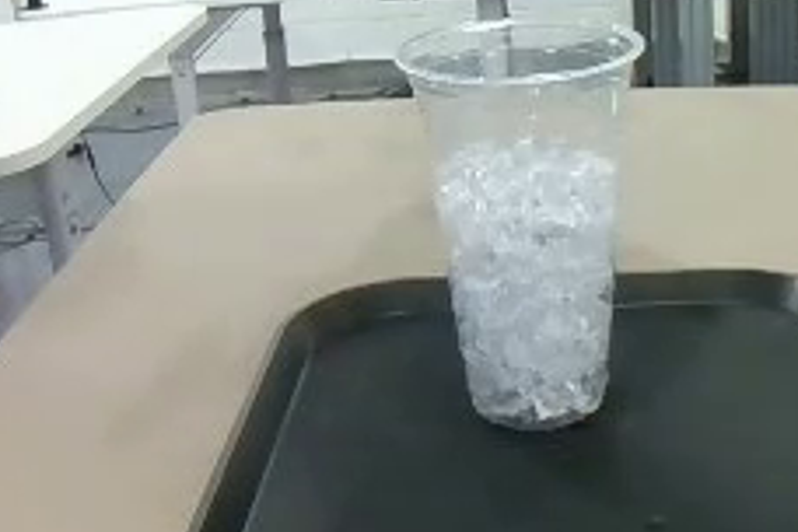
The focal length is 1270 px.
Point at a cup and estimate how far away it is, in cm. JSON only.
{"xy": [523, 246], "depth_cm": 45.3}
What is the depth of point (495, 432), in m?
0.497
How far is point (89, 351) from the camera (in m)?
0.588
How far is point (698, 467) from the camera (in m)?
0.464
